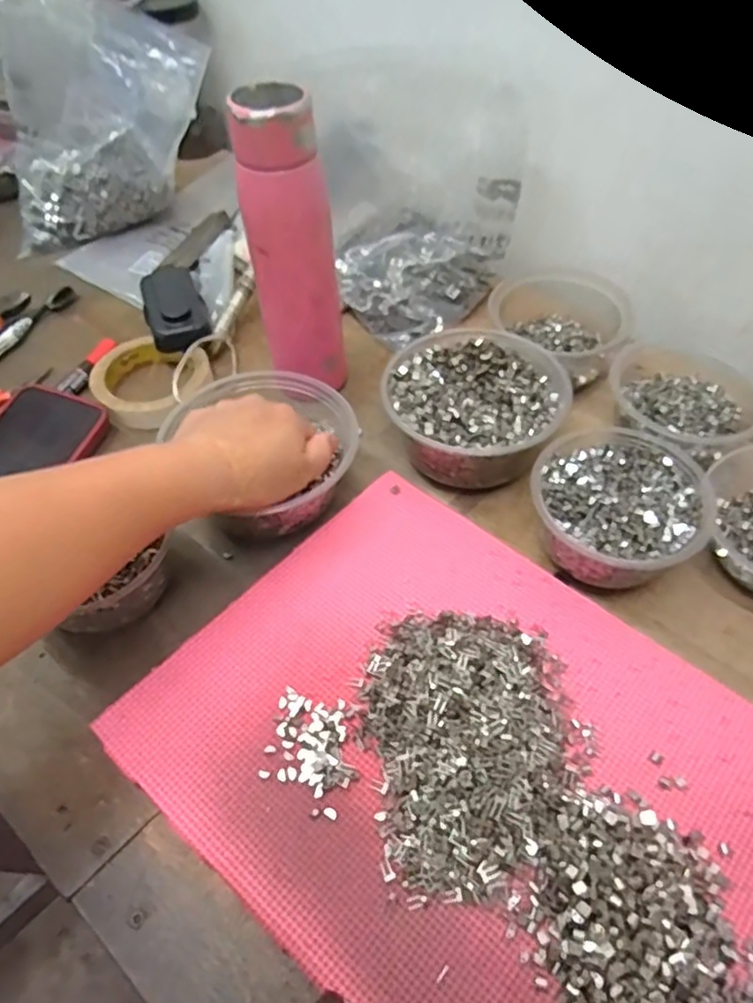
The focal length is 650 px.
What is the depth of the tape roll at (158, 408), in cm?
56.5
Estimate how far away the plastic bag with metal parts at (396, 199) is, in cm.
56.2
